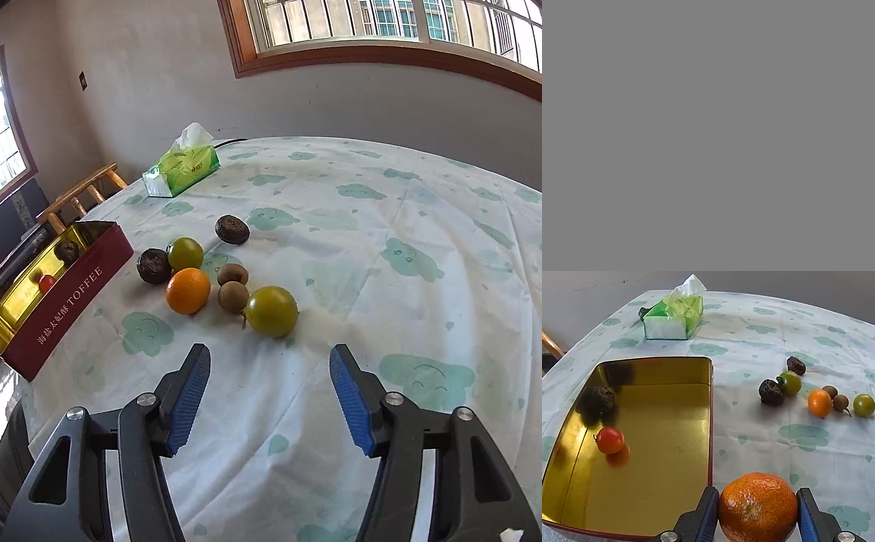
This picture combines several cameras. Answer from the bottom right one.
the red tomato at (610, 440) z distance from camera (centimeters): 24.9
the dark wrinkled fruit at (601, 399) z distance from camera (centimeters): 29.1
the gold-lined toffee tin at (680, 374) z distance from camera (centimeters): 33.6
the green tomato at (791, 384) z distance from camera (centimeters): 31.4
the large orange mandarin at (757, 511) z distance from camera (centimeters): 9.2
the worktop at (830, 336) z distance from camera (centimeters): 49.6
